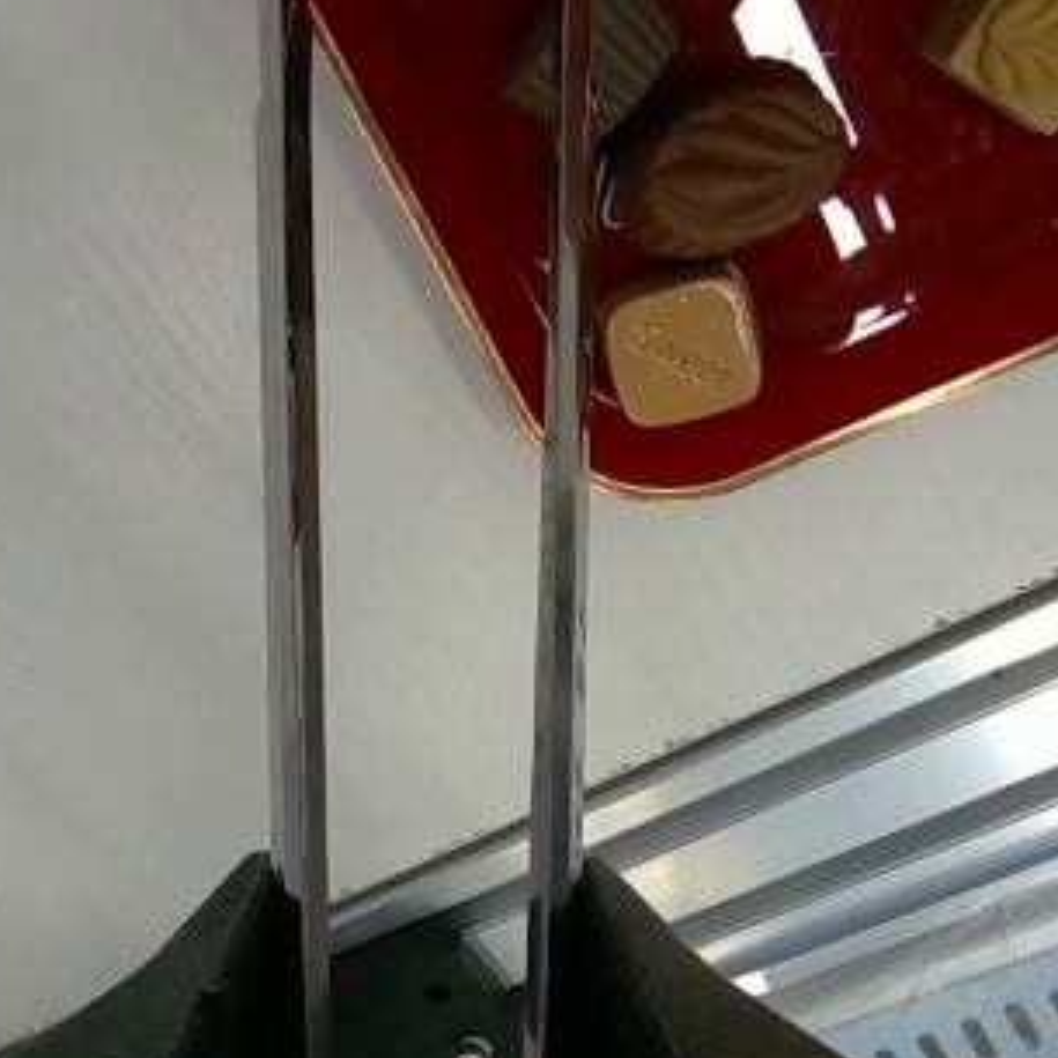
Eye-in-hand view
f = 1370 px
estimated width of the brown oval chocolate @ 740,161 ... 2 centimetres
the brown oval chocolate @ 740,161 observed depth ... 20 centimetres
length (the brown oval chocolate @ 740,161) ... 3 centimetres
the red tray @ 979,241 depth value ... 22 centimetres
